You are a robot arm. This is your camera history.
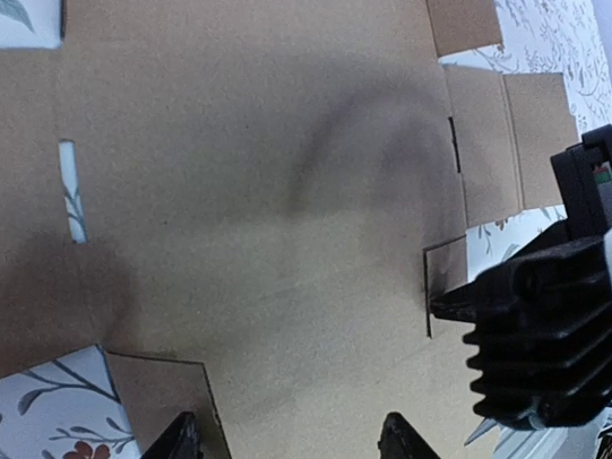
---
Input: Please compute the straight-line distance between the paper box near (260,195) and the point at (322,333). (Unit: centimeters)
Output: 5.8 cm.
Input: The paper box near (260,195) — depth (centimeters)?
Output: 13.1 cm.
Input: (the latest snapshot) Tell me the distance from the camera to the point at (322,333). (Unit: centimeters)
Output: 14.6 cm.
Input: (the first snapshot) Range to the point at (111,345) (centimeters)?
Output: 10.3 cm.
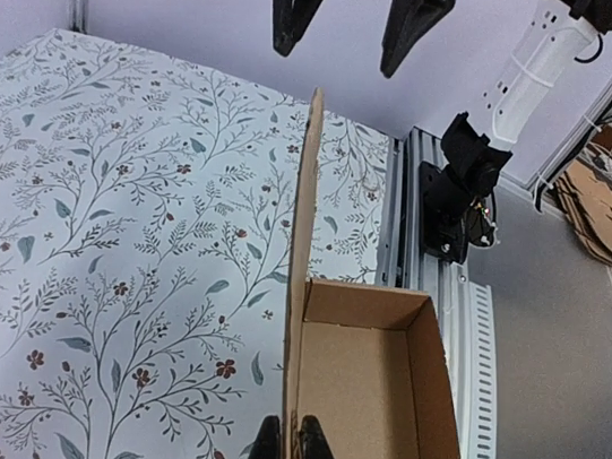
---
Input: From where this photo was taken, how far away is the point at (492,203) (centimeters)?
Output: 60.1 cm.
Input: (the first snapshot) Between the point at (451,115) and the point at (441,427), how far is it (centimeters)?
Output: 17.7 cm.
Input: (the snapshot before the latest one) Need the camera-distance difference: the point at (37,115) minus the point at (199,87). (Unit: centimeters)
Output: -2.8 cm.
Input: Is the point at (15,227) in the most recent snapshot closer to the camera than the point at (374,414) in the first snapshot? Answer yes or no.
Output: No.
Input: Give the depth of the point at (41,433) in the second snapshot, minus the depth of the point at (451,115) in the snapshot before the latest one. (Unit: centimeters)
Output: 3.2 cm.
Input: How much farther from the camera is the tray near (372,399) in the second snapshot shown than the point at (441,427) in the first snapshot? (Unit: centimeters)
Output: 6.5 cm.
